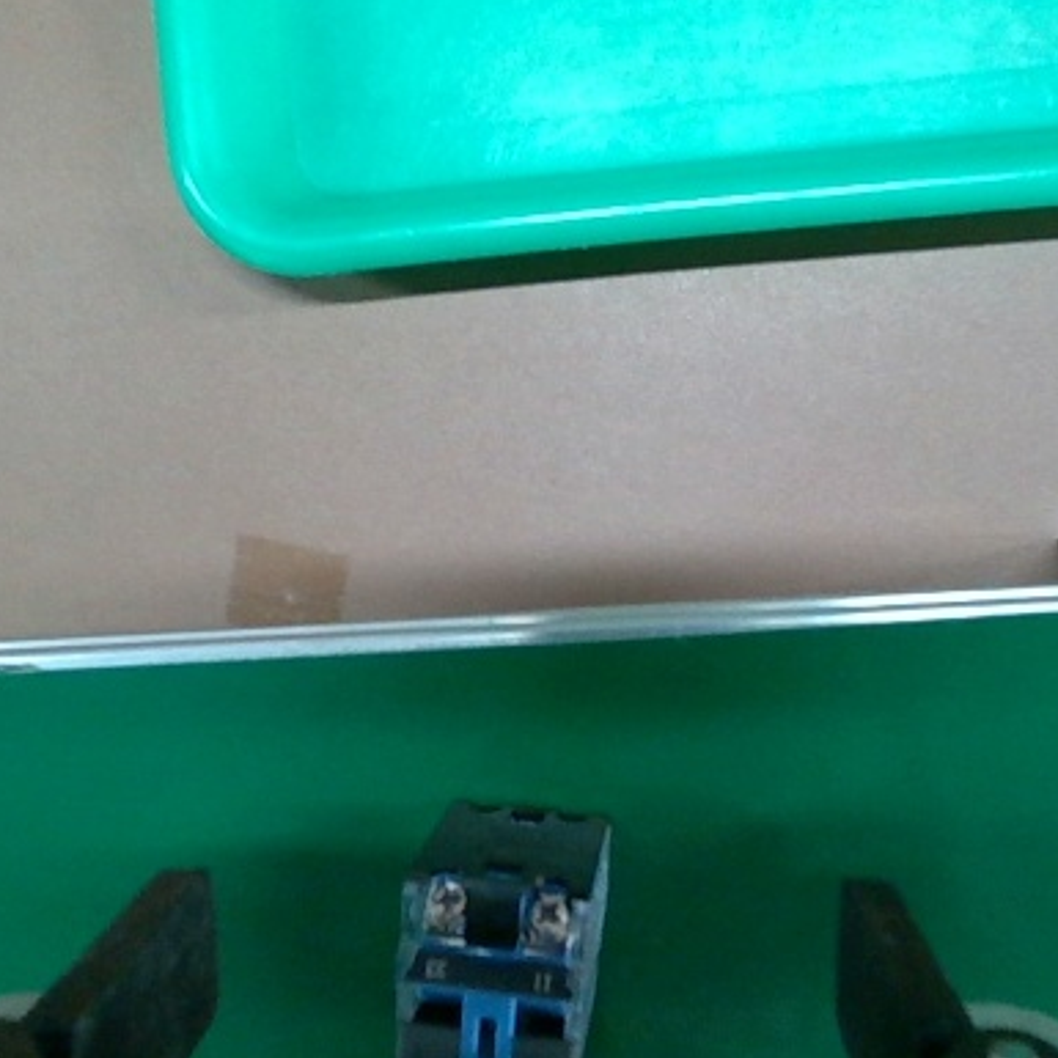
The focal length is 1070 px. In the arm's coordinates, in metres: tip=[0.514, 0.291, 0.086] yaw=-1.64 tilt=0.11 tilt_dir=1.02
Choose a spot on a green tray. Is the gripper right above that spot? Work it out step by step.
Green tray: at (430, 59)
Spot straight below the gripper: (535, 906)
Error right in the picture ≈ -0.036 m
Error up in the picture ≈ 0.163 m
Picture right, in the arm's axes = (cos(yaw), sin(yaw)) = (cos(-1.64), sin(-1.64)) = (-0.069, -0.998)
Picture up, in the arm's axes = (-sin(yaw), cos(yaw)) = (0.998, -0.069)
Move = error right × picture right + error up × picture up = -0.036 × (-0.069, -0.998) + 0.163 × (0.998, -0.069) = (0.165, 0.025) m
Goal = tip + move = (0.514, 0.291) + (0.165, 0.025) = (0.679, 0.316) m
Length of the move = √(0.165² + 0.025²) = 0.167 m
Lined up (within 0.02 m)? 0.167 ≥ 0.02, so no
